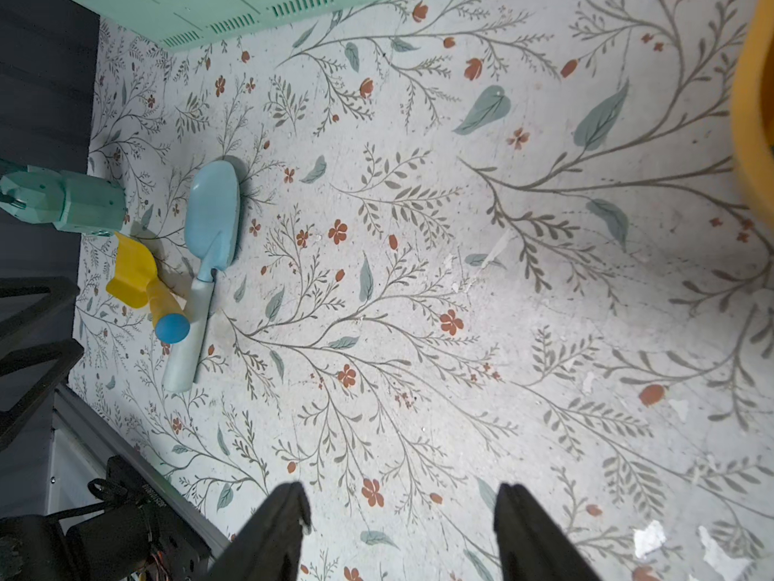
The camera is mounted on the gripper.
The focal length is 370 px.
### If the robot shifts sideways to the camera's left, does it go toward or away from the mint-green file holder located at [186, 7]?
toward

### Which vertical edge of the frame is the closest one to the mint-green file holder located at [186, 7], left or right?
left

